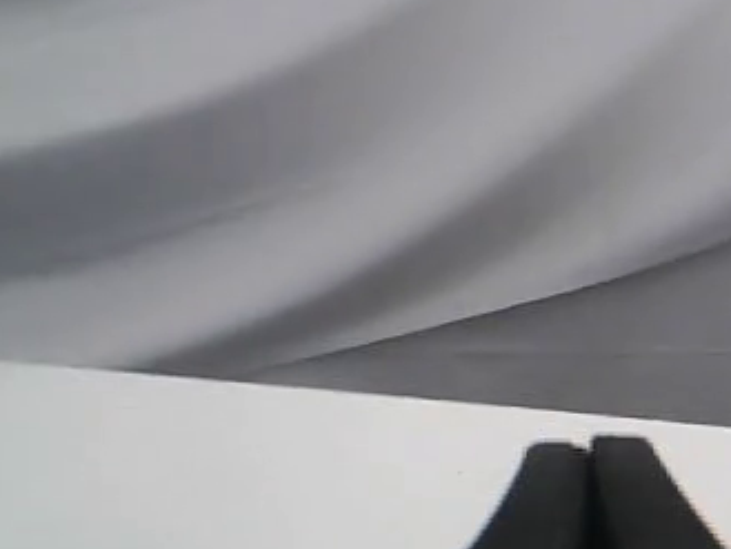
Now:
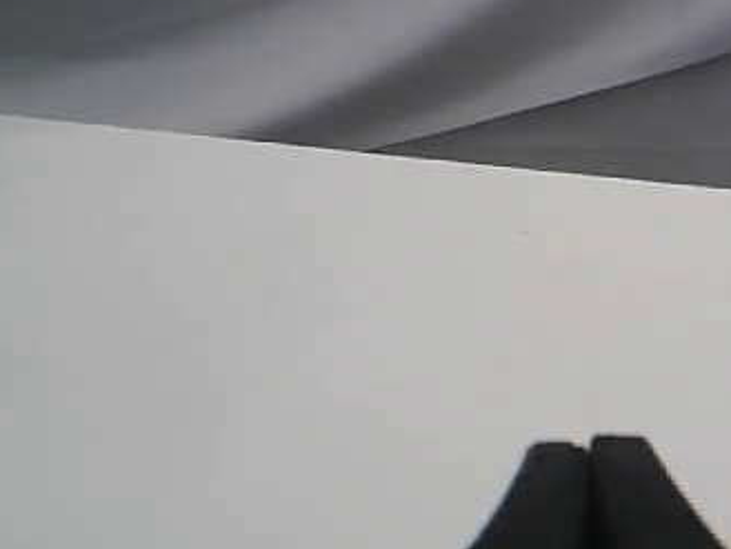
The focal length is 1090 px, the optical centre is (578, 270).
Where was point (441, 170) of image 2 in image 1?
[377, 407]
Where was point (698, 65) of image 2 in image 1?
[625, 277]
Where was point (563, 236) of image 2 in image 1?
[492, 477]
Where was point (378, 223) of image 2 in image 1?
[316, 468]
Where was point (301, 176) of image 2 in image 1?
[242, 419]
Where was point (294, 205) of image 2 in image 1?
[234, 451]
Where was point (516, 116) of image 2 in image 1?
[452, 325]
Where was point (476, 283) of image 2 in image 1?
[409, 531]
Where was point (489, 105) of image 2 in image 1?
[427, 315]
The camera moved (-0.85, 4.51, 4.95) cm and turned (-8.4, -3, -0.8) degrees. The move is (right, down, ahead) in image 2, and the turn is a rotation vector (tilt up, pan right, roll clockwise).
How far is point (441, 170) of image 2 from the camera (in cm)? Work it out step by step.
Match in image 1: (377, 407)
Lens distortion: small
Corrected for the turn = (377, 407) rotated by (8.4, 3, 0.8) degrees = (436, 244)
Disparity in y = 244 - 170 = 74 px
Pixels from centre = 244 - 270 = -26 px
Depth = (focal length × move down - pixels from centre × move ahead) / disparity = (1090 × 4.51 - (-26) × 4.95) / 74 = (4915.9 - (-128.7)) / 74 = 5044.6 / 74 = 68.2 cm
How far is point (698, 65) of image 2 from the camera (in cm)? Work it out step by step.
Match in image 1: (625, 277)
Lens distortion: small
Corrected for the turn = (625, 277) rotated by (8.4, 3, 0.8) degrees = (684, 117)
Disparity in y = 117 - 65 = 52 px
Pixels from centre = 117 - 270 = -153 px
Depth = (focal length × move down - pixels from centre × move ahead) / disparity = (1090 × 4.51 - (-153) × 4.95) / 52 = (4915.9 - (-757.35)) / 52 = 5673.25 / 52 = 109.1 cm
